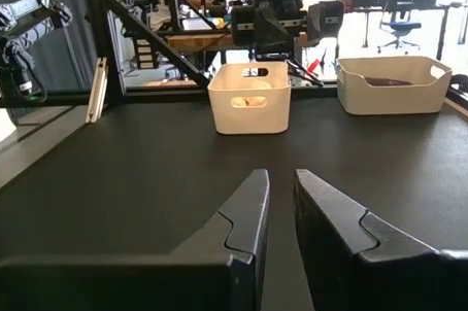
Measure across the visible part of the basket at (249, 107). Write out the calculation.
Actual span ≈ 12.3 cm
Opposite edges: (210, 99), (290, 97)
Span in the image = sqrt((290 - 210)^2 + (99 - 97)^2) = 80 px
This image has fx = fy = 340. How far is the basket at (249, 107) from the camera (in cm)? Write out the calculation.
Distance = focal length * actual span / span in the image = 340 * 12.3 / 80 = 52.3 cm
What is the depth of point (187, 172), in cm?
44.4
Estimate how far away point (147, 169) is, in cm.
46.0
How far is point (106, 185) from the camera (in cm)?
42.7
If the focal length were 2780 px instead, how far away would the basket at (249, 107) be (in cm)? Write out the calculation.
Distance = focal length * actual span / span in the image = 2780 * 12.3 / 80 = 427.4 cm
